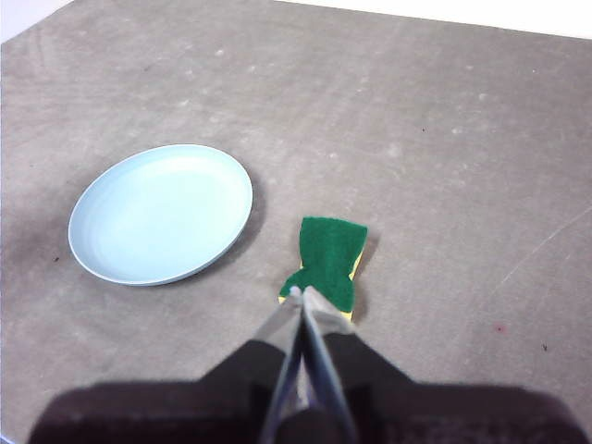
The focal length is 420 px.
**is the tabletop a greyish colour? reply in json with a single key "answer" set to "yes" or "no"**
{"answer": "yes"}

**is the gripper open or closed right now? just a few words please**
it looks closed

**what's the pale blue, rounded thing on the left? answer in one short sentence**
it's a plate.

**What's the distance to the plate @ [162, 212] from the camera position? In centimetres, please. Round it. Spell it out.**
forty-eight centimetres

